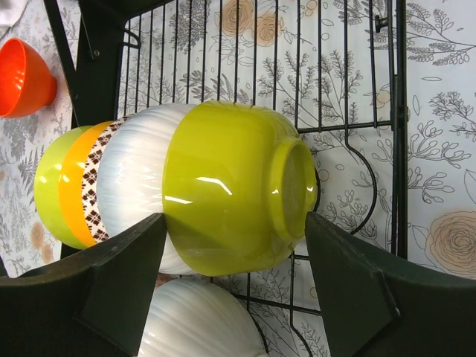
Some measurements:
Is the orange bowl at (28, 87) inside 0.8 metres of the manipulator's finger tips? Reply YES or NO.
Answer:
YES.
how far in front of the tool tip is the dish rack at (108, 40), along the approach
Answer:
About 0.232 metres.
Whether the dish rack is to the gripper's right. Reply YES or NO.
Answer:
NO.
